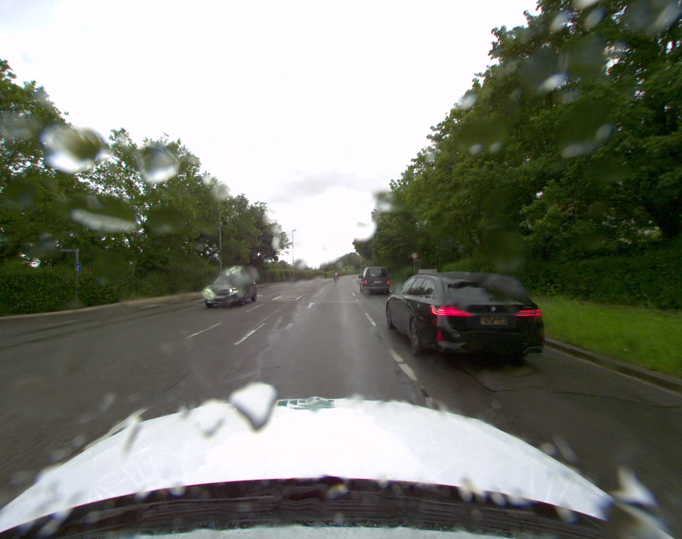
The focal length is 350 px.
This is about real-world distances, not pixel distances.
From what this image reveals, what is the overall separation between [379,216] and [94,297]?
3628 centimetres

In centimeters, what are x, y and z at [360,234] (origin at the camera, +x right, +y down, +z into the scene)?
(352, -722, 7219)

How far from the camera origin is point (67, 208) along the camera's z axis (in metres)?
18.9

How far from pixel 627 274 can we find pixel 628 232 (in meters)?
9.57

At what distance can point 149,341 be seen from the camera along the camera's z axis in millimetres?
7275

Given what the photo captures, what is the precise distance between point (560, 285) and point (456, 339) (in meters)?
12.7

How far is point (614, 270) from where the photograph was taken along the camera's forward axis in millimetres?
12552

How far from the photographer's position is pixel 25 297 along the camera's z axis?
16.5 metres

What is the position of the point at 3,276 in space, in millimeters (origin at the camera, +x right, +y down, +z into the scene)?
(-17596, 366, 16002)

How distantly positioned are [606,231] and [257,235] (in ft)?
129

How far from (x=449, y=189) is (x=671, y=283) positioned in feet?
30.3

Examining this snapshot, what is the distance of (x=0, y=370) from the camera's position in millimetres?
5116

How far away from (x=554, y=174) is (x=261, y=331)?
1100 centimetres

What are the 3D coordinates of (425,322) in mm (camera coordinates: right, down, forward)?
(1230, 789, 5374)

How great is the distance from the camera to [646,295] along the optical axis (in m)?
11.6

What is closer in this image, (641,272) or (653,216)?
(641,272)

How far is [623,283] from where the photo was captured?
12.2 m

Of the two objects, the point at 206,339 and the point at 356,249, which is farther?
the point at 356,249

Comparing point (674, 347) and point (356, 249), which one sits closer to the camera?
point (674, 347)

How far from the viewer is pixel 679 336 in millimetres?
5774

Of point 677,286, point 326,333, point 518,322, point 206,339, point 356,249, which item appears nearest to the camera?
point 518,322

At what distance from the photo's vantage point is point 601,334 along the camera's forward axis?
22.1ft

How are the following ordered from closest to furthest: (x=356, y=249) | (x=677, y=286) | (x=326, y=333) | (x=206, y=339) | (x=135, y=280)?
(x=206, y=339), (x=326, y=333), (x=677, y=286), (x=135, y=280), (x=356, y=249)
